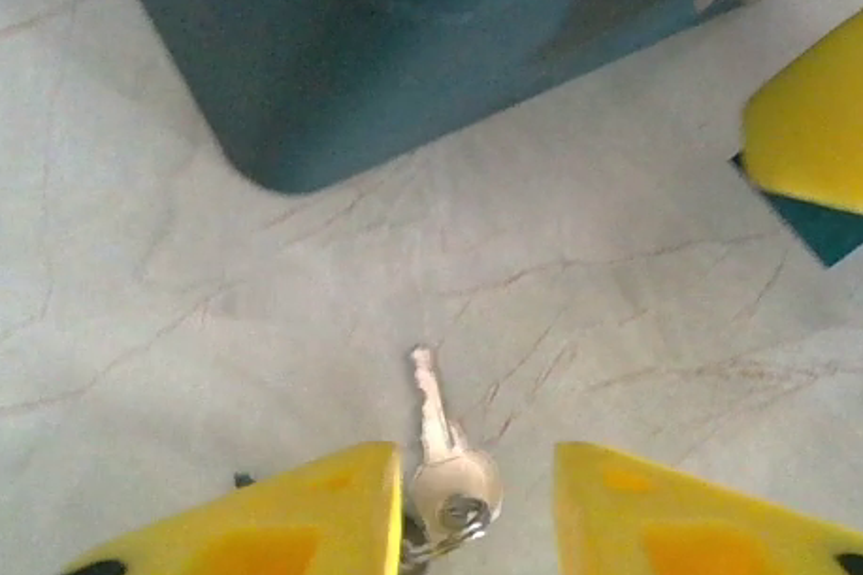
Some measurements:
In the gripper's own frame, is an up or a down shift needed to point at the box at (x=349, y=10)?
up
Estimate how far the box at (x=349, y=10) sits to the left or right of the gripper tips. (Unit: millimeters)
13 millimeters left
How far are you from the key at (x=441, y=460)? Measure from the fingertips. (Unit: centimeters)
2.8 centimeters
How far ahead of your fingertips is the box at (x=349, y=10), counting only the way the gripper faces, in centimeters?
0.9 centimeters
